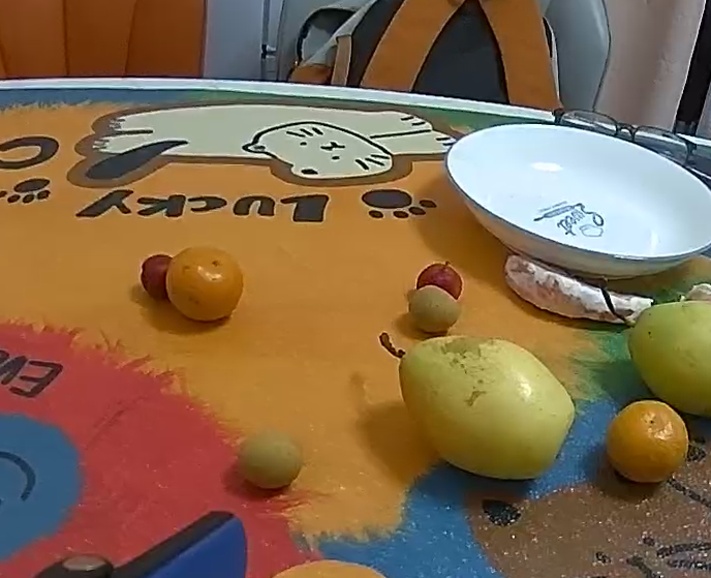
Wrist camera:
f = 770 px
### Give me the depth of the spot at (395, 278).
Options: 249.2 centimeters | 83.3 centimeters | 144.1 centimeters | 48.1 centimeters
48.1 centimeters

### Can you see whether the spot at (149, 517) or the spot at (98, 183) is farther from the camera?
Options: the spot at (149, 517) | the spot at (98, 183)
the spot at (98, 183)

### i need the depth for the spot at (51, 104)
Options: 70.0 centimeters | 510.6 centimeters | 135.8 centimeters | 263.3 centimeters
70.0 centimeters

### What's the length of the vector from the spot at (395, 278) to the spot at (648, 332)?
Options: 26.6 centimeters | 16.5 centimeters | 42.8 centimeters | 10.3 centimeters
16.5 centimeters

